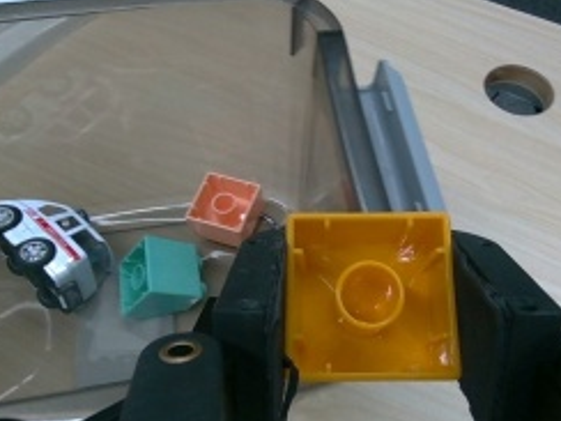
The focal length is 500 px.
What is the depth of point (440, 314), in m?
0.09
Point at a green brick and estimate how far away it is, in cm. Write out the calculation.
Position in the image: (159, 277)
Edge pixels: (120, 277), (201, 277)
Size in the image = 201 - 120 = 81 px
Actual size ~ 4.3 cm
Depth = focal length * actual size / size in the image = 500 * 4.3 / 81 = 26.5 cm
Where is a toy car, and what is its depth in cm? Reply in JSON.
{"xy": [47, 249], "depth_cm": 23.7}
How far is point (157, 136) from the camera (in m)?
0.26
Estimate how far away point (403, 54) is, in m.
0.37
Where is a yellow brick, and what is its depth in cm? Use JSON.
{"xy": [373, 297], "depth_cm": 9.7}
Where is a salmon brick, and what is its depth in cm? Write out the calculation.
Position in the image: (228, 205)
Edge pixels: (210, 241), (241, 179)
Size in the image = sqrt((241 - 210)**2 + (241 - 179)**2) = 69 px
Actual size ~ 3.8 cm
Depth = focal length * actual size / size in the image = 500 * 3.8 / 69 = 27.5 cm
